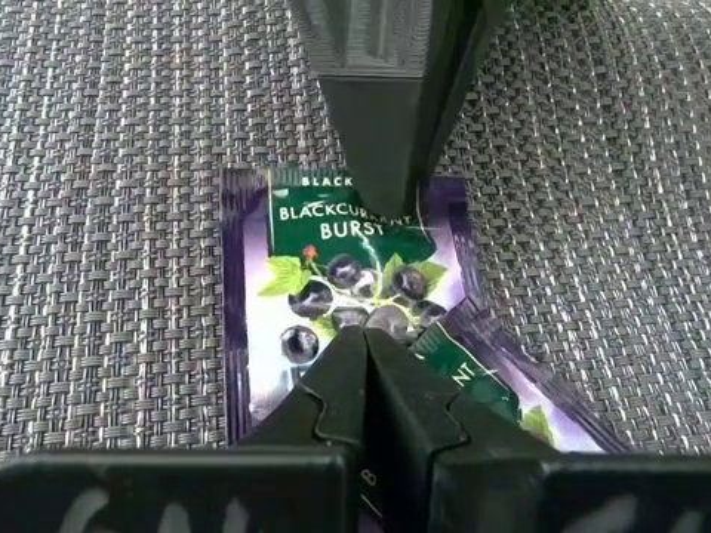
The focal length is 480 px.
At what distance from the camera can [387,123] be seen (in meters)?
0.10

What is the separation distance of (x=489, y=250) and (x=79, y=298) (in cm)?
9.7

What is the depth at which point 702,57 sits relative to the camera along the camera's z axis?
6.87 inches

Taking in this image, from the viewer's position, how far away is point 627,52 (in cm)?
16.8

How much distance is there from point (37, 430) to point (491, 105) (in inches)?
5.60

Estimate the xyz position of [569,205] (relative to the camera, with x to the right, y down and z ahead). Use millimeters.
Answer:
(59, -17, 135)

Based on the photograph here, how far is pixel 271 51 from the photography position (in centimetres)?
14.2

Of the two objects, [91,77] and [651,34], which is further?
[651,34]

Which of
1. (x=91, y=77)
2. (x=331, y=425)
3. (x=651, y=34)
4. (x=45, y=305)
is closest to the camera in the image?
(x=331, y=425)

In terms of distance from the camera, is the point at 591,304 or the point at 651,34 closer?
the point at 591,304

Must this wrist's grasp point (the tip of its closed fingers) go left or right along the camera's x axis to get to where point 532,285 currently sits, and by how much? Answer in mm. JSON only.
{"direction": "right", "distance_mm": 40}

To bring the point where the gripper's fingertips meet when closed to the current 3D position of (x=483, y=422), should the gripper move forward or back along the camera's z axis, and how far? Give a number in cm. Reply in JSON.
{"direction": "back", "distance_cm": 4.5}

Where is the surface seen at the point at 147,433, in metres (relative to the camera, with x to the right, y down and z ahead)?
(-0.041, 0.033, 0.091)

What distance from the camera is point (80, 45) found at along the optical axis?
0.429 feet

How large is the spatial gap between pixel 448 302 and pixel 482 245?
22 mm

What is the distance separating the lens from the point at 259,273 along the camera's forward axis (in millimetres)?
104

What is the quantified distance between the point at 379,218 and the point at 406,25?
0.138ft

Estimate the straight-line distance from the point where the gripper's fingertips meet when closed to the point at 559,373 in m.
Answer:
0.04

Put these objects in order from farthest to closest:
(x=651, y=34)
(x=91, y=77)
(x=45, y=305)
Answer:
1. (x=651, y=34)
2. (x=91, y=77)
3. (x=45, y=305)

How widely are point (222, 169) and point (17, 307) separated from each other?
2.20 inches

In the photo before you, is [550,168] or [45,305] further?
[550,168]

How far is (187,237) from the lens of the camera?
110mm

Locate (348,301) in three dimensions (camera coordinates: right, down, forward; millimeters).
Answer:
(-2, 8, 106)

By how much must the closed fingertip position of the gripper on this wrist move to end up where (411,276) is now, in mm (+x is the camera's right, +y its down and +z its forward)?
(9, -18, 1)

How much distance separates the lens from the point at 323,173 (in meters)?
0.12

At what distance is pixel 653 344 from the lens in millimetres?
121

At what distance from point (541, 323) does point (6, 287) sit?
0.398 feet
